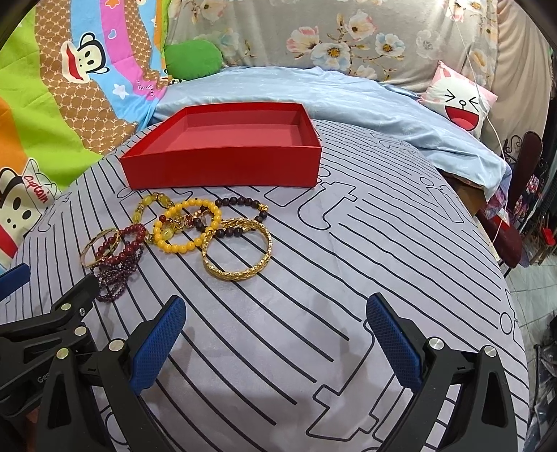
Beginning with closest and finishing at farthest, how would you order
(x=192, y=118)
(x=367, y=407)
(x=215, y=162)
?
(x=367, y=407)
(x=215, y=162)
(x=192, y=118)

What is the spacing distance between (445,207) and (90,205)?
488 millimetres

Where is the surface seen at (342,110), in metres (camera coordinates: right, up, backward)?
(0.158, 0.286, -0.486)

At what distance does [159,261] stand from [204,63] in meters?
1.178

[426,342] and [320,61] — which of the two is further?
[320,61]

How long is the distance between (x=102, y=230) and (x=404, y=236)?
331mm

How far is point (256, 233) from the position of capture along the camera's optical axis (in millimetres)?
203

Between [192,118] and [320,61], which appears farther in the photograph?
[320,61]

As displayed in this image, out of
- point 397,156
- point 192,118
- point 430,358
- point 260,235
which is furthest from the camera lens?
point 192,118

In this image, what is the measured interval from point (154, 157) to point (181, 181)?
44mm

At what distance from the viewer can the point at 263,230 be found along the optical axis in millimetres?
197

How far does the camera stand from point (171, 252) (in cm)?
18.2

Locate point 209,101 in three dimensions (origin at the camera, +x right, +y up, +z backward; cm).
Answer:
(-17.9, 32.6, -50.2)

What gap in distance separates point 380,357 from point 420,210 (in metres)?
0.190

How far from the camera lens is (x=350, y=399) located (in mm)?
101

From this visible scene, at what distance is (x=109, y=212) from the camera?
221mm

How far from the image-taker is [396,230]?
21.0 cm

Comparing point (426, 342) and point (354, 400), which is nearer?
point (426, 342)

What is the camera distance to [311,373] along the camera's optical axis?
115mm

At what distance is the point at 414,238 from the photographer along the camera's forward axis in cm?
20.2

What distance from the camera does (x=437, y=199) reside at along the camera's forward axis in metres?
0.259

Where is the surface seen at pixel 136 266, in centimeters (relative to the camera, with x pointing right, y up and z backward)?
(-12.5, -3.5, -16.6)

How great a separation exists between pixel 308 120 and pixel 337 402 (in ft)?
1.097
